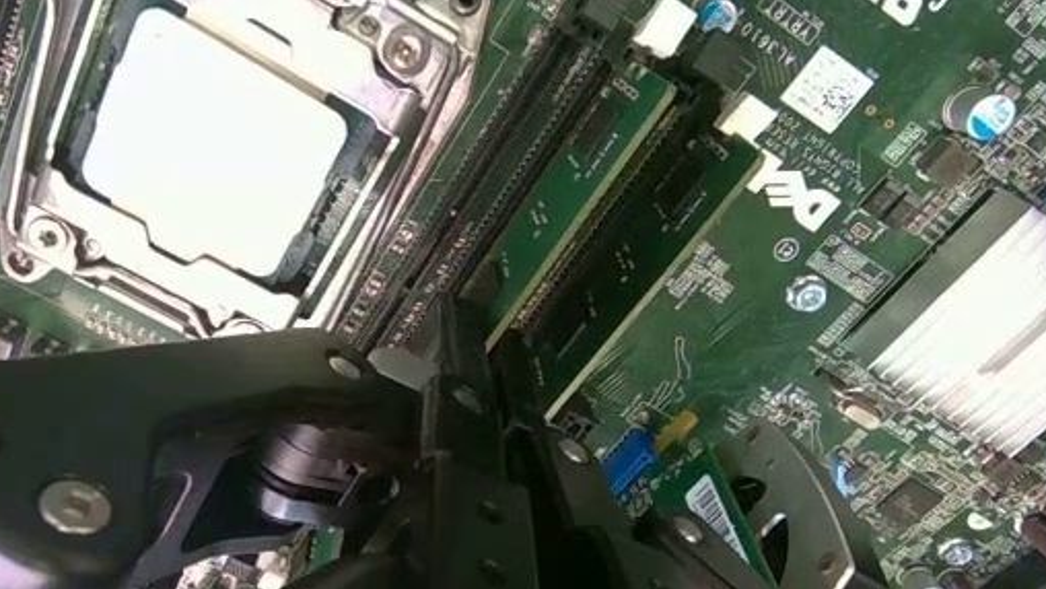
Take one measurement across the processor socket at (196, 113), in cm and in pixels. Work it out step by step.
Physical span ≈ 7.7 cm
Edges: (36, 67), (421, 179)
Span in the image = √((421 - 36)² + (179 - 67)²) = 401 px
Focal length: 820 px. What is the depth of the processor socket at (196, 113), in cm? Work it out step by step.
Depth = focal length · physical span / span in the image = 820 · 7.7 / 401 = 15.7 cm
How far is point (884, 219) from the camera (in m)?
0.162
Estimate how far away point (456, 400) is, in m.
0.125
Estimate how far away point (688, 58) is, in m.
0.135
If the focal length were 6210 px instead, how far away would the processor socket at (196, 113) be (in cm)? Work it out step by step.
Depth = focal length · physical span / span in the image = 6210 · 7.7 / 401 = 119.2 cm
